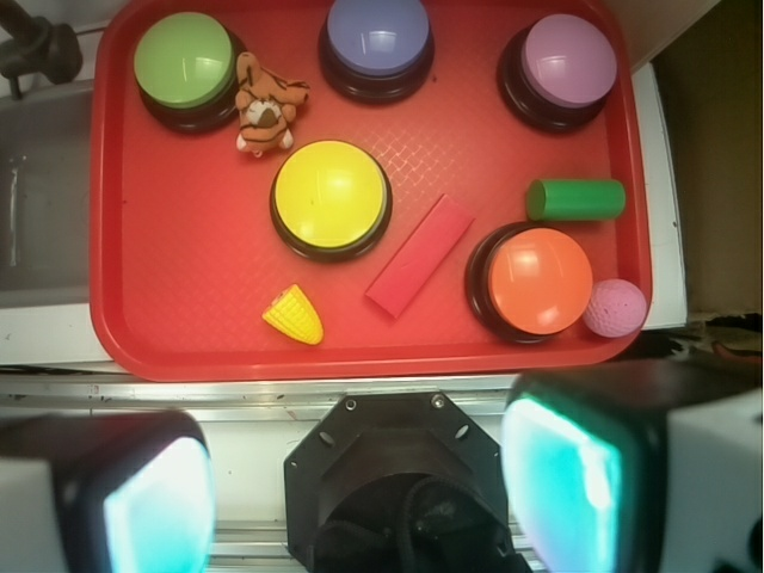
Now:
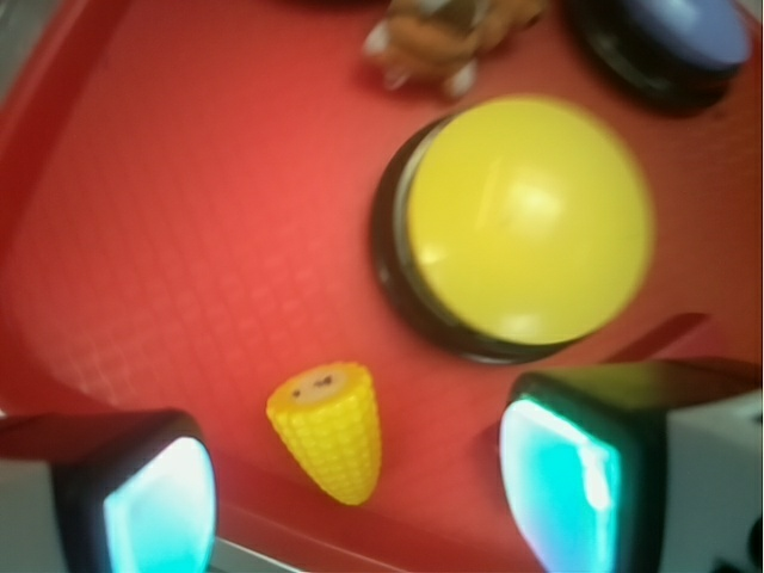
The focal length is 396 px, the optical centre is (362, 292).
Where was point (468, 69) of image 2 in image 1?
[288, 134]
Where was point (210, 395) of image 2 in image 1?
[240, 328]
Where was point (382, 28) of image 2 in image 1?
[240, 136]
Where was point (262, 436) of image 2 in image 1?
[270, 336]
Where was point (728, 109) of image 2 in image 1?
[439, 72]
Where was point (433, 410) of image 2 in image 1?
[340, 292]
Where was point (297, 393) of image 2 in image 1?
[272, 307]
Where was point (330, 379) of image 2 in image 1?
[284, 295]
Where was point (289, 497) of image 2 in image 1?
[292, 355]
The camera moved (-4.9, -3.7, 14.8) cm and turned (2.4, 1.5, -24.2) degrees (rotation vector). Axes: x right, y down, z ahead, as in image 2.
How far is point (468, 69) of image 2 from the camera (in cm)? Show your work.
Same point in image 1: (288, 134)
Lens distortion: small
Corrected for the turn = (288, 134) rotated by (-2.4, -1.5, 24.2) degrees = (346, 134)
Shift in x = 346 − 468 = -122 px
Pixels from centre = 346 − 362 = -16 px
Depth = (focal length × move right − pixels from centre × move ahead) / shift = (396 × (-4.9) − (-16) × 14.8) / (-122) = (-1940.4 − (-236.8)) / (-122) = -1703.6 / (-122) = 14.0 cm
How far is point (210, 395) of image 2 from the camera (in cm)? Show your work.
Same point in image 1: (240, 328)
Lens distortion: small
Corrected for the turn = (240, 328) rotated by (-2.4, -1.5, 24.2) degrees = (221, 289)
Shift in y = 289 − 395 = -106 px
Pixels from centre = 289 − 292 = -3 px
Depth = (focal length × move down − pixels from centre × move ahead) / shift = (396 × (-3.7) − (-3) × 14.8) / (-106) = (-1465.2 − (-44.4)) / (-106) = -1420.8 / (-106) = 13.4 cm
